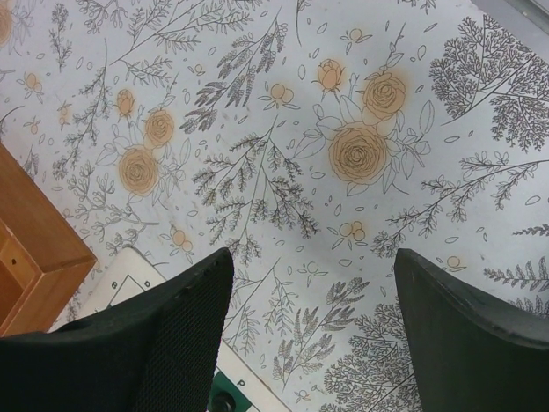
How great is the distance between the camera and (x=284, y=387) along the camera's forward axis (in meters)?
0.285

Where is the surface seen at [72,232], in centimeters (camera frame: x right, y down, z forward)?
(-17.7, 2.4, 35.6)

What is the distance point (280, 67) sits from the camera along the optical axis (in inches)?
10.44

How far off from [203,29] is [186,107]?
0.191 feet

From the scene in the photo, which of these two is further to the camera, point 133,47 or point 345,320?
point 133,47

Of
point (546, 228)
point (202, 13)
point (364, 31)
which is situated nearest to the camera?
point (546, 228)

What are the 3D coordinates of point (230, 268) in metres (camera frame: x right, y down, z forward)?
(-0.016, 0.023, 0.146)

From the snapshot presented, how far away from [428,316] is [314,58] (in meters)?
0.201

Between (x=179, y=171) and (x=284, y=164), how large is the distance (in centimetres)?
8.9

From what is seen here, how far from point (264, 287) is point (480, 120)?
18.5 cm

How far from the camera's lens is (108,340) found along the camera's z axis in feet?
0.214

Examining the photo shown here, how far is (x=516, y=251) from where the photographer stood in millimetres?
212

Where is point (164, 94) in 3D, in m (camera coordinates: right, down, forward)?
(-0.085, -0.086, 0.307)

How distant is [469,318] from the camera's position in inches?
2.97

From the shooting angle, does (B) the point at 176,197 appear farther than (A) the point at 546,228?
Yes

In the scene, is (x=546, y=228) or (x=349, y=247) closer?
(x=546, y=228)

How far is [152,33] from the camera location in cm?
30.6

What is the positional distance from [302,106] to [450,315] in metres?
0.200

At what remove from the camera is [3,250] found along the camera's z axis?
0.393 meters

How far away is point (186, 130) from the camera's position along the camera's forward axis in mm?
301

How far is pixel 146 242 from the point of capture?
0.327m

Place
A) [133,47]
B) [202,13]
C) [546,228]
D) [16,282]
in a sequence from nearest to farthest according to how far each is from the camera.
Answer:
1. [546,228]
2. [202,13]
3. [133,47]
4. [16,282]

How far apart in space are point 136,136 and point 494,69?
0.265m
